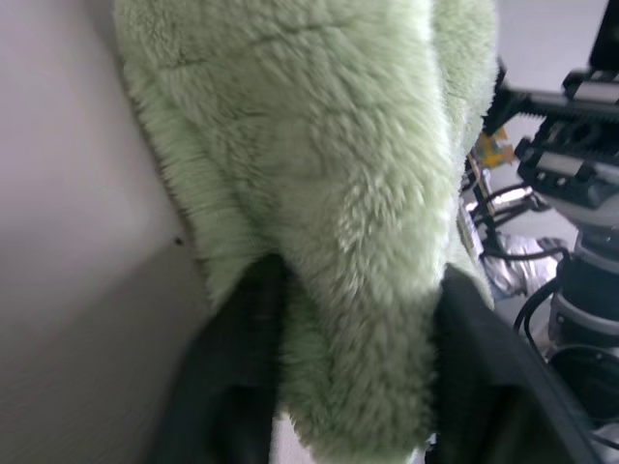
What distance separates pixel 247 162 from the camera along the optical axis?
0.082 m

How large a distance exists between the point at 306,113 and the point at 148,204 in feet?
0.135

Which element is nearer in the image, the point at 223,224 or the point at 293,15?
the point at 293,15

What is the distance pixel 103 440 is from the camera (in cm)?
6.7

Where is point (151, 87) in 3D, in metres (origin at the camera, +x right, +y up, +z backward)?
(-0.035, 0.033, -0.085)

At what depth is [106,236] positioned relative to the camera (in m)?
0.074

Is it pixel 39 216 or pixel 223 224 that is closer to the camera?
pixel 39 216

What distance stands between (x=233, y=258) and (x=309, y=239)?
0.025 meters

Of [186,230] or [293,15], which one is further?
[186,230]

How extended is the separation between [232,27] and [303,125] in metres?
0.023

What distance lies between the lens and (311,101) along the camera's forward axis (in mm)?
67

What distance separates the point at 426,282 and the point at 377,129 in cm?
3.0

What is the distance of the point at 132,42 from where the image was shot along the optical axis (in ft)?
0.273

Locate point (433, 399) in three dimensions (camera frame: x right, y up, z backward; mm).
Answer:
(24, -32, -72)

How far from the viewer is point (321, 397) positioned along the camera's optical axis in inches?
3.10

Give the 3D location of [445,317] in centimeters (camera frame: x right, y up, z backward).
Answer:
(2.5, -1.5, -6.9)

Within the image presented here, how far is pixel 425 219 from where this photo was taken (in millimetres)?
71

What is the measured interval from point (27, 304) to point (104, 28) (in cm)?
6.3

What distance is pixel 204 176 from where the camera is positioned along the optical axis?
0.284 feet

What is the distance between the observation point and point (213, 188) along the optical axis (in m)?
0.087

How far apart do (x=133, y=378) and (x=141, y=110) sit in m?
0.057
